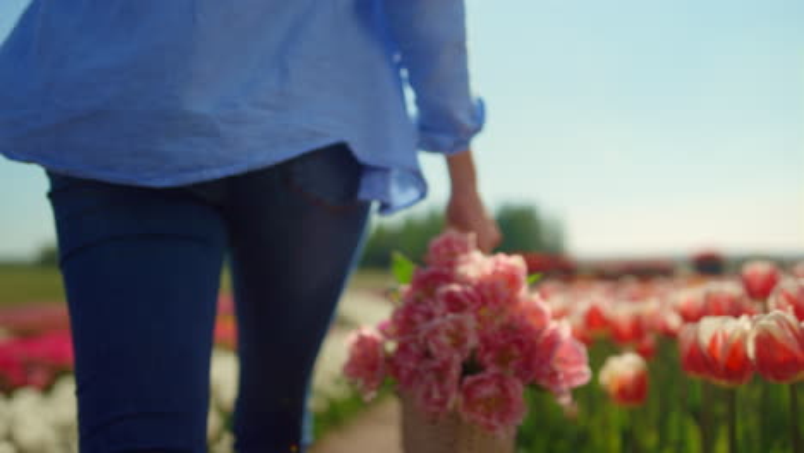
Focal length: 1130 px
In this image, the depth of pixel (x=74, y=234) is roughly 98.4 cm.
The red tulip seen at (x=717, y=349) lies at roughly 127.2 cm from the camera.
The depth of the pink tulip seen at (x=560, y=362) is 132.8 cm.
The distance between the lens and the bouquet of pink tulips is 129.6 cm.
